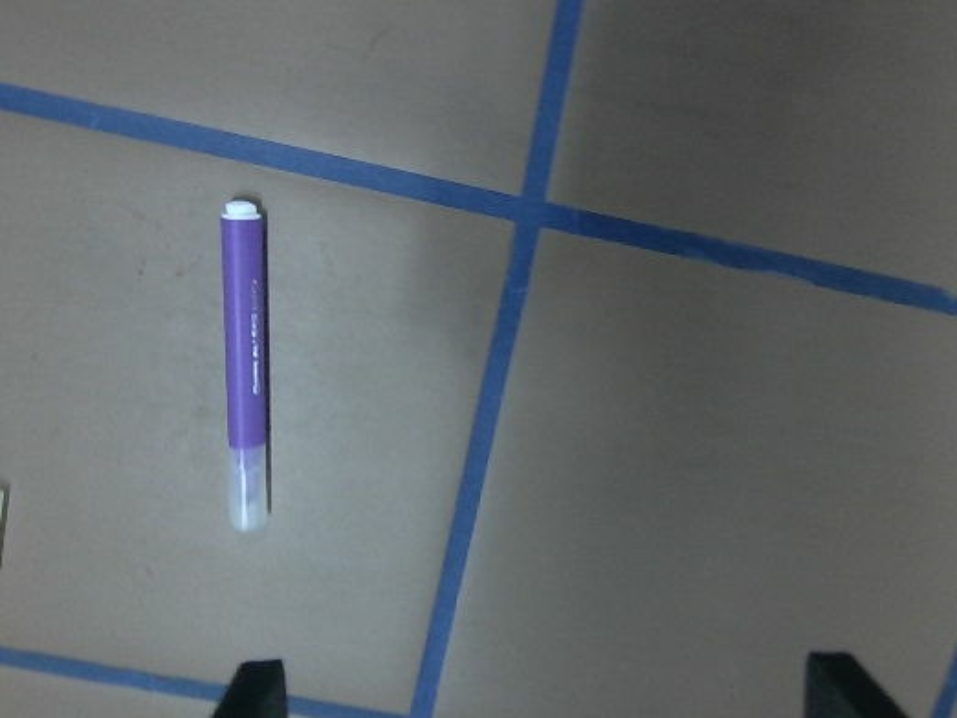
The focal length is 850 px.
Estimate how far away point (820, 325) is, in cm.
35.4
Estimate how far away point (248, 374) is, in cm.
34.4
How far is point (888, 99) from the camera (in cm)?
33.2
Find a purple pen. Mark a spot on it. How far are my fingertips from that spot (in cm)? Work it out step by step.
Where the fingertips would meet: at (540, 674), depth ≈ 16.0 cm
Purple pen: at (242, 228), depth ≈ 32.8 cm
Forward = object depth - fingertip depth = 32.8 - 16.0 = 16.8 cm
Right of the fingertips ≈ -10.2 cm
Down from the fingertips ≈ -11.2 cm
Straight-line distance = √(forward² + right² + down²) = √(16.8² + (-10.2)² + (-11.2)²) = 22.6 cm
